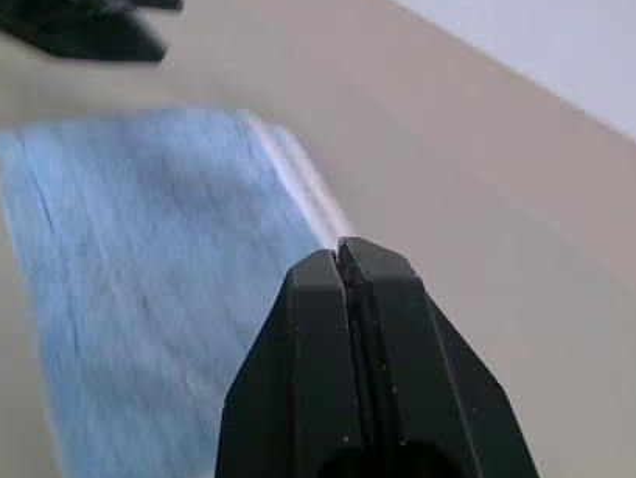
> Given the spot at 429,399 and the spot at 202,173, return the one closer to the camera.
the spot at 429,399
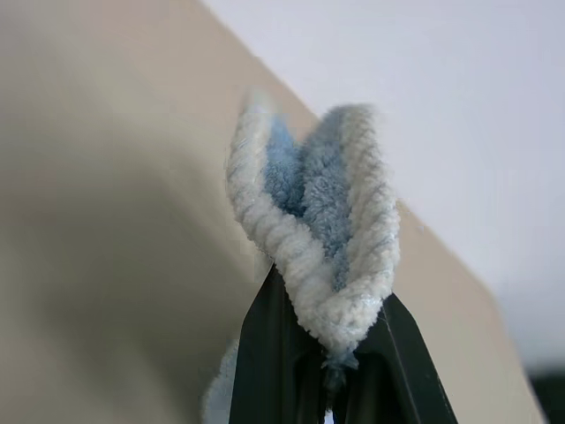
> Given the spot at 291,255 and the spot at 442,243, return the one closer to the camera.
the spot at 291,255
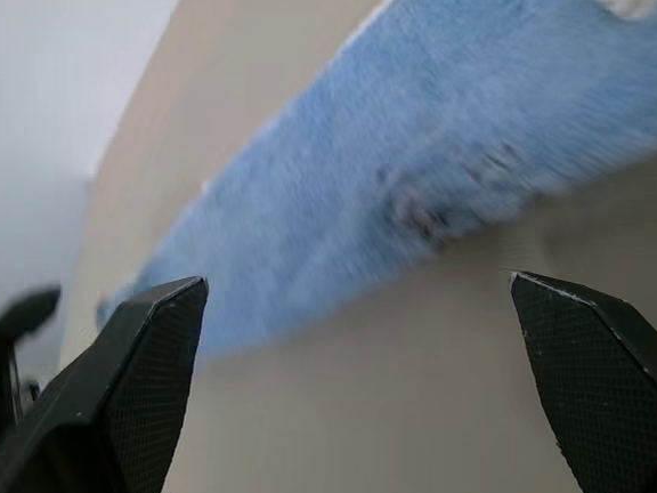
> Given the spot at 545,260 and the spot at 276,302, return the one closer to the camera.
the spot at 545,260
